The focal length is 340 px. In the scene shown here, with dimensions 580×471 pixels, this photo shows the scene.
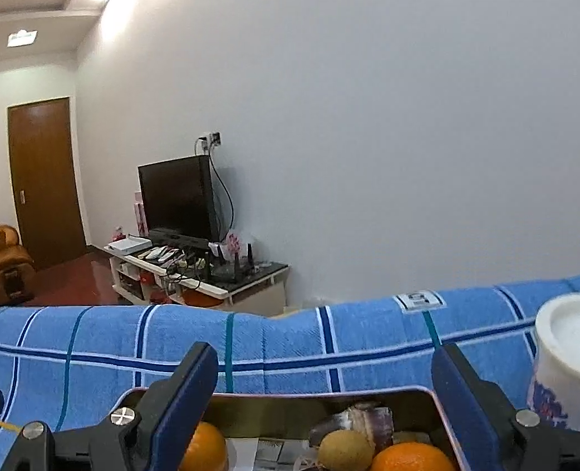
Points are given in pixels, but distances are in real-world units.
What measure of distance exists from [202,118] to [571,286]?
6.195 feet

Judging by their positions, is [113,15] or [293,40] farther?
[113,15]

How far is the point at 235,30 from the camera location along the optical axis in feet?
4.969

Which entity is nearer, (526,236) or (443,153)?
(526,236)

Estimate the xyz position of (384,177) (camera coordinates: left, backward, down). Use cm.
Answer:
(-33.9, -118.9, -21.4)

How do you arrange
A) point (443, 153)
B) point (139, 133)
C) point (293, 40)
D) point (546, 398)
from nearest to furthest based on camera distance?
point (546, 398) → point (443, 153) → point (293, 40) → point (139, 133)

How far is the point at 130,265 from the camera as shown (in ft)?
6.890

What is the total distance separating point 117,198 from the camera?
2.896m

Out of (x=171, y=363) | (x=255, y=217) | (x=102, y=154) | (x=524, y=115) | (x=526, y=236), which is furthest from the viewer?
(x=102, y=154)

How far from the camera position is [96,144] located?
312.6 cm

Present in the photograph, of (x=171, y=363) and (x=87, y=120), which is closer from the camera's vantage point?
(x=171, y=363)

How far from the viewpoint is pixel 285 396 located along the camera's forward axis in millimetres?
189

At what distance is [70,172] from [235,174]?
3.279 metres

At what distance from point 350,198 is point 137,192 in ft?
6.343

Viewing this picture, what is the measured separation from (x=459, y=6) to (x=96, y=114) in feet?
11.265

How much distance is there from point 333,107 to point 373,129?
7.75 inches

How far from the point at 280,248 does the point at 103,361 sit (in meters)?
1.372

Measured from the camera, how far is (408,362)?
21.9 cm

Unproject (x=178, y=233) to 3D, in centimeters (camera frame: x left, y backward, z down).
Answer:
(65.3, -194.0, -1.8)

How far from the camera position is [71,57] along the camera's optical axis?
3414 millimetres

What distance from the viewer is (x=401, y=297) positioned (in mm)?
272

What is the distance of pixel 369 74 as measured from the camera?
1.129 m

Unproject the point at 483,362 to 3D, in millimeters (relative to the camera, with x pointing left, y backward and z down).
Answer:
(-140, -209, 92)
